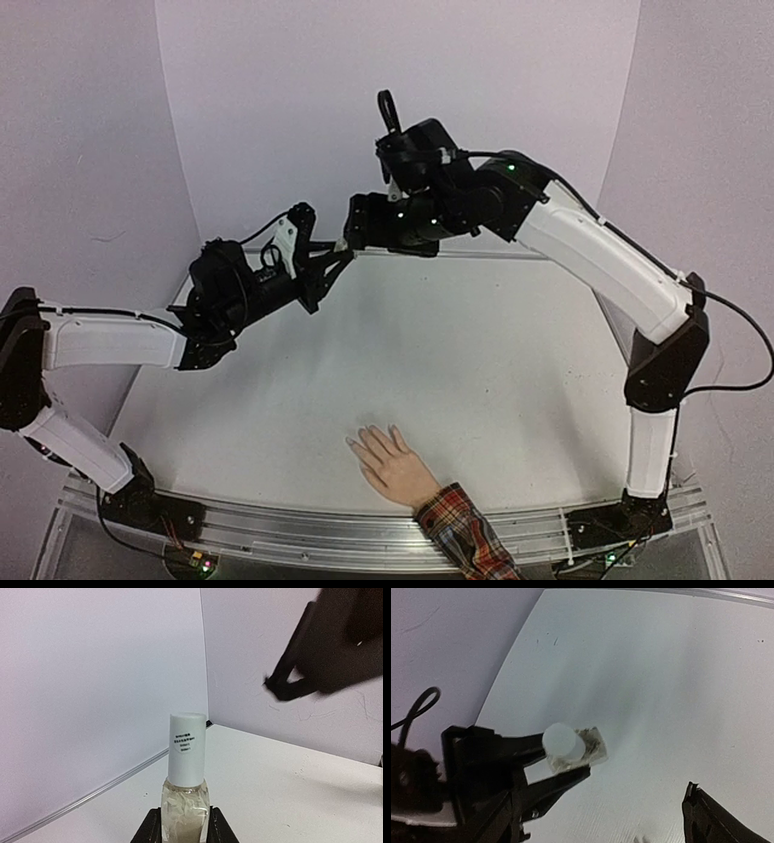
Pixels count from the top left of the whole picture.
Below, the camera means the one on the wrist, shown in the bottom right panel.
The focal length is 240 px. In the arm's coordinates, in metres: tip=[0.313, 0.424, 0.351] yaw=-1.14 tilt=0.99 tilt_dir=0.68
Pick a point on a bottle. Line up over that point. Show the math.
Bottle: pixel (571, 749)
Going straight down, the gripper lands at: (673, 794)
Error right in the picture ≈ -0.033 m
Error up in the picture ≈ 0.031 m
Picture right, in the arm's axes = (cos(yaw), sin(yaw)) = (cos(-1.14), sin(-1.14)) = (0.418, -0.909)
Picture up, in the arm's axes = (-sin(yaw), cos(yaw)) = (0.909, 0.418)
Move = error right · picture right + error up · picture up = -0.033 · (0.418, -0.909) + 0.031 · (0.909, 0.418) = (0.014, 0.043) m
New position = tip + move = (0.313, 0.424) + (0.014, 0.043) = (0.327, 0.467) m
Length of the move = √(0.014² + 0.043²) = 0.045 m
Lined up to begin with (within 0.02 m)? 0.045 ≥ 0.02, so no
